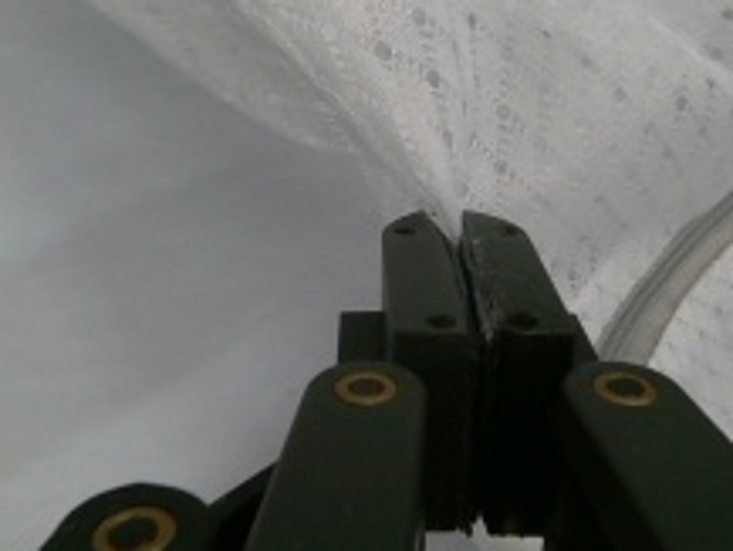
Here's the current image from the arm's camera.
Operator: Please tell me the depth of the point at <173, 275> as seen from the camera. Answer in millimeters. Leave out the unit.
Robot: 132
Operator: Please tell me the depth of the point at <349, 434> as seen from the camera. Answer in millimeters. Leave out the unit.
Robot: 67
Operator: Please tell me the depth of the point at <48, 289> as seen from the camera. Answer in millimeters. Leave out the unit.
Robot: 122
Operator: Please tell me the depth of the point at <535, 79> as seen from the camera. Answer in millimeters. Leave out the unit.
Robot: 165
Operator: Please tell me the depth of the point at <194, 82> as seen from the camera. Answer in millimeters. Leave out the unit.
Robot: 143
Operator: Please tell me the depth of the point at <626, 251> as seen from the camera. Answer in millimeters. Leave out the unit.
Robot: 165
